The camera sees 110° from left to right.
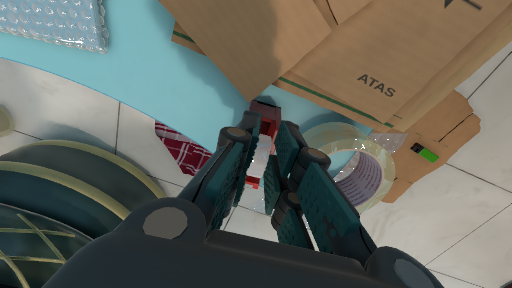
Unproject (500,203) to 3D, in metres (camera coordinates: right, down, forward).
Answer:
(0.778, 0.189, 0.575)

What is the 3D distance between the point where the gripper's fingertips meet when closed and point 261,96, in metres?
0.092

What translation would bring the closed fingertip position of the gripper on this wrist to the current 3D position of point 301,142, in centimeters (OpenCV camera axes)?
(2.1, -1.0, -2.7)

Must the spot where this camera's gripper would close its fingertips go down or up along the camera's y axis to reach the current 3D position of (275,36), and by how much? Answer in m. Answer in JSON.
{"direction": "up", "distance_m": 0.094}

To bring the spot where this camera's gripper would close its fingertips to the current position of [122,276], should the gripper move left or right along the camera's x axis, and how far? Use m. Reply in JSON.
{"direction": "left", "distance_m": 0.023}

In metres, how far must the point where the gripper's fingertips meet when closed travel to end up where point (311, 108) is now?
0.105

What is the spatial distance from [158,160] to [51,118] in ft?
0.979

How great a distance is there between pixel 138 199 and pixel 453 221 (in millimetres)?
1006

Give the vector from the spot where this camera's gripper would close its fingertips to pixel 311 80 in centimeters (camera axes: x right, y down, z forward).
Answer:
(4.4, -6.5, 3.0)

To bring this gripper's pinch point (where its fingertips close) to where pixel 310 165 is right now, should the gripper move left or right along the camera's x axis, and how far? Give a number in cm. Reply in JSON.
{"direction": "right", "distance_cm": 2.1}

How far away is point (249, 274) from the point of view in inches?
1.20

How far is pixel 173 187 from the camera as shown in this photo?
1.933ft

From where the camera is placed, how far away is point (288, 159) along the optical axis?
0.097 m

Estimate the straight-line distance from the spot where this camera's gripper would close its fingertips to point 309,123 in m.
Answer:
0.105

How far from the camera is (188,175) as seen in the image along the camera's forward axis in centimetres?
56.6

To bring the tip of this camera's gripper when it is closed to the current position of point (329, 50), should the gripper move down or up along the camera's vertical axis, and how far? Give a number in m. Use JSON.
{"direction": "up", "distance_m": 0.086}

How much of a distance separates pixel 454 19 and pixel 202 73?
213 millimetres

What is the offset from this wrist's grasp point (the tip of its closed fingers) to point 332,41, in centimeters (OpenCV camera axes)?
(5.7, -9.2, 1.7)

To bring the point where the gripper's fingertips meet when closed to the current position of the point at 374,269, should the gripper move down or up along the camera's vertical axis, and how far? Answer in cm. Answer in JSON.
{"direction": "down", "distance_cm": 2.0}

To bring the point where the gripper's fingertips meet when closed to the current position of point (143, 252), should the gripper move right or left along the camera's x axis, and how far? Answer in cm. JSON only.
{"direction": "left", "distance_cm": 2.3}
